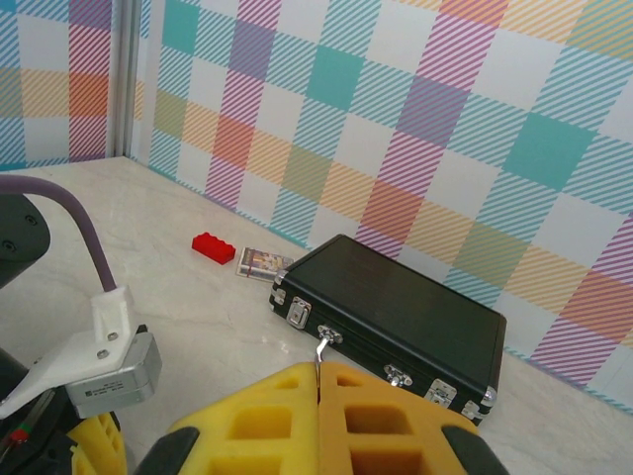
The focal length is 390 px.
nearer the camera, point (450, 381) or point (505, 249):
point (450, 381)
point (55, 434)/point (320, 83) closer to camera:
point (55, 434)
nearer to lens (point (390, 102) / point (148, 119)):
point (390, 102)
